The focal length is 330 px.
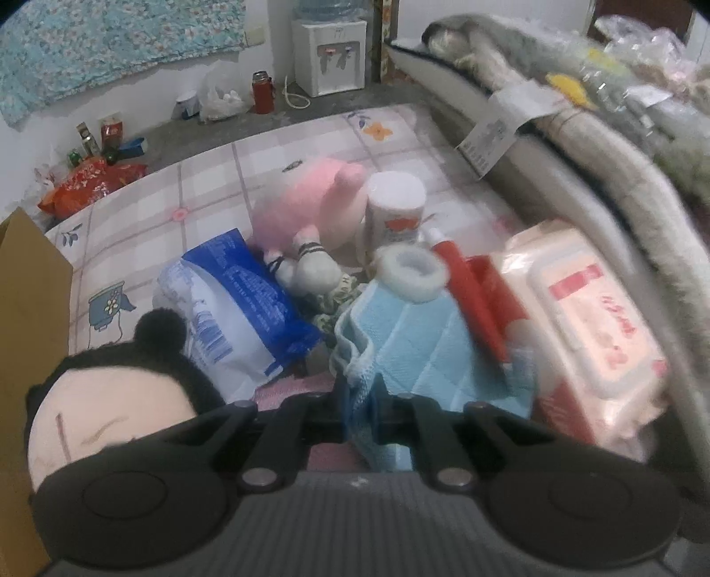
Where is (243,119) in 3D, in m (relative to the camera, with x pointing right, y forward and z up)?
(-0.488, 1.211, 0.785)

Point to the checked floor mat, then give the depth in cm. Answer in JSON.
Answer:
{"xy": [209, 195], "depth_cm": 32.0}

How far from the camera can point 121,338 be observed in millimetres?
240

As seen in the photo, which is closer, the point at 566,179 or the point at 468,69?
the point at 566,179

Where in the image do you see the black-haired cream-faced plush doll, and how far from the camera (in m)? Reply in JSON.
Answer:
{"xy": [111, 400], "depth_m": 0.118}

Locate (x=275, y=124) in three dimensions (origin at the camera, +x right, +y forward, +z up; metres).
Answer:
(-0.330, 1.176, 0.719)

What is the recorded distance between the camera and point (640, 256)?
0.638 feet

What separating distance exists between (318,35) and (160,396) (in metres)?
1.46

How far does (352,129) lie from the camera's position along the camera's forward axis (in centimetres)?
37.4

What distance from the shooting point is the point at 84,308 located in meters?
0.26

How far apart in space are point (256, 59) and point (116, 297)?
1509 millimetres

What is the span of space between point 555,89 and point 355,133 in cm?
24.2

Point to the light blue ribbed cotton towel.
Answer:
[413,342]

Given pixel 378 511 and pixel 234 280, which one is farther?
pixel 234 280

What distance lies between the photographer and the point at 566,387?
0.18 m

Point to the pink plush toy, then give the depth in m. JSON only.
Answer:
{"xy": [315, 209], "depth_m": 0.214}

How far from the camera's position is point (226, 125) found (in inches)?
46.94

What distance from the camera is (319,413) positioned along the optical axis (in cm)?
9.4

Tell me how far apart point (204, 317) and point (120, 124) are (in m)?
1.62

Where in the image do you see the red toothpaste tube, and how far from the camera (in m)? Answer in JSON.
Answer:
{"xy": [471, 302], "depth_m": 0.227}

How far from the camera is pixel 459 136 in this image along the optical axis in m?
0.35

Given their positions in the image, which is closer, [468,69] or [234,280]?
[234,280]
